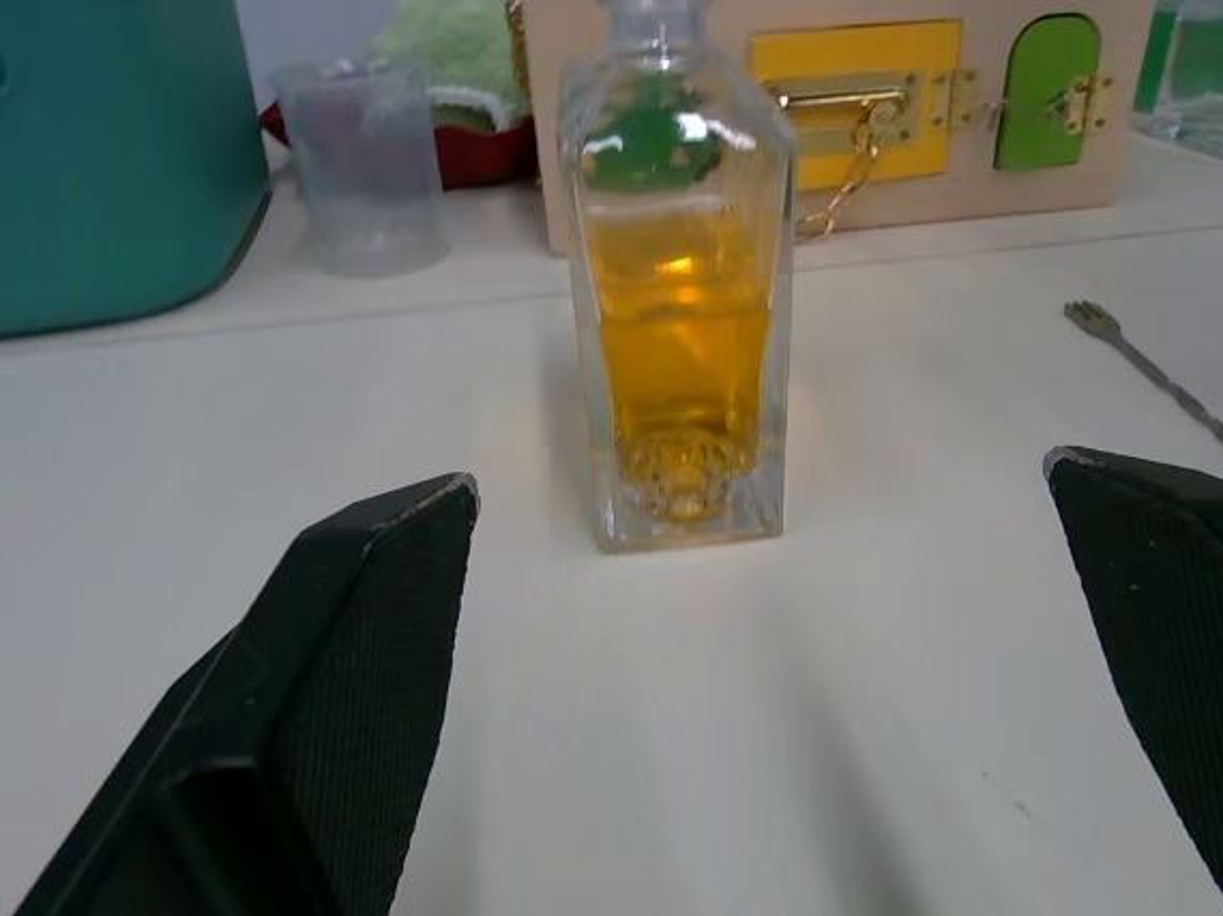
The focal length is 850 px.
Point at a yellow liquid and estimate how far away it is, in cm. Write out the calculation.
Position in the image: (713, 331)
Edges: (608, 374), (762, 355)
Size in the image = √((762 − 608)² + (374 − 355)²) = 155 px
True size ≈ 3.8 cm
Distance = focal length × true size / size in the image = 850 × 3.8 / 155 = 20.8 cm
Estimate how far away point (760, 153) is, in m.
0.189
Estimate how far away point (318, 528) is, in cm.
7.8
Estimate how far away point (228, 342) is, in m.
0.364
